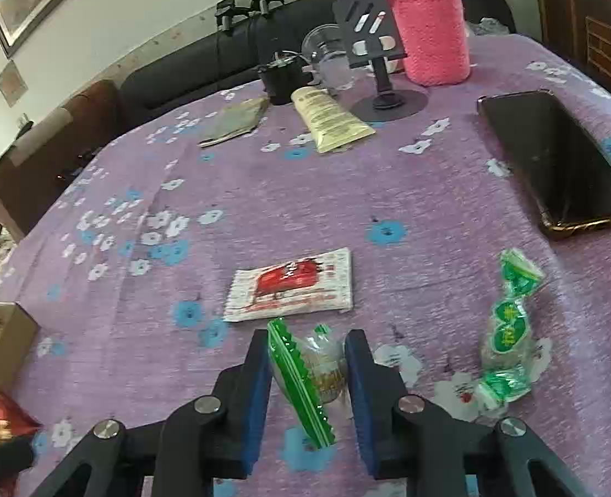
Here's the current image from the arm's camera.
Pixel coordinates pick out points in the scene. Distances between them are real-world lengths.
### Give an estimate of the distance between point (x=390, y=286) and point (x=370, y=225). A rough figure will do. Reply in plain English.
Point (x=390, y=286) and point (x=370, y=225) are 2 in apart.

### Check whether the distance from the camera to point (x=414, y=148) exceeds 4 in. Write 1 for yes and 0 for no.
1

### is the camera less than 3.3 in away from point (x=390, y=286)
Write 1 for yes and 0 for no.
0

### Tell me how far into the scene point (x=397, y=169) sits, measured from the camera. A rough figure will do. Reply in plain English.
From where the picture was taken, point (x=397, y=169) is about 9 in away.

